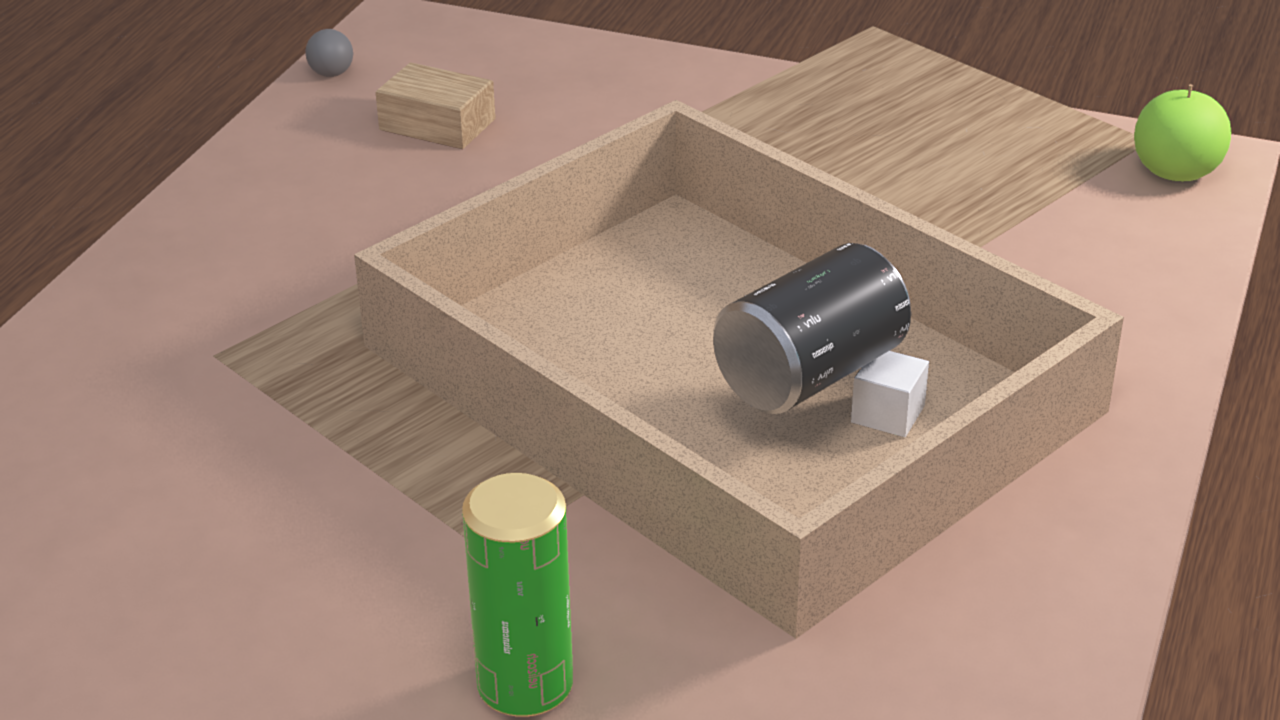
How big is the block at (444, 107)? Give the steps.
True size ≈ 9.8 cm
Edges: (375, 92), (495, 118)
Size in the image = √((495 - 375)² + (118 - 92)²) = 123 px
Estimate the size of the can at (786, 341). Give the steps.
True size ≈ 12.7 cm
Edges: (723, 376), (902, 280)
Size in the image = √((902 - 723)² + (376 - 280)²) = 203 px
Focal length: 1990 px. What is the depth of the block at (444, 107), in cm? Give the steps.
Depth = focal length · true size / size in the image = 1990 · 9.8 / 123 = 158.6 cm
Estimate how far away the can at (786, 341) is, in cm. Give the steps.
Depth = focal length · true size / size in the image = 1990 · 12.7 / 203 = 124.5 cm
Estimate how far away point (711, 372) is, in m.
1.33
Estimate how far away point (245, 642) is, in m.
1.13
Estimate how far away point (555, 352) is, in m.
1.35
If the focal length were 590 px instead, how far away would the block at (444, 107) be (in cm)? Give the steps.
Depth = focal length · true size / size in the image = 590 · 9.8 / 123 = 47.0 cm
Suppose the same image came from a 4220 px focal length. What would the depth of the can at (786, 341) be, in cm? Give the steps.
Depth = focal length · true size / size in the image = 4220 · 12.7 / 203 = 264.0 cm
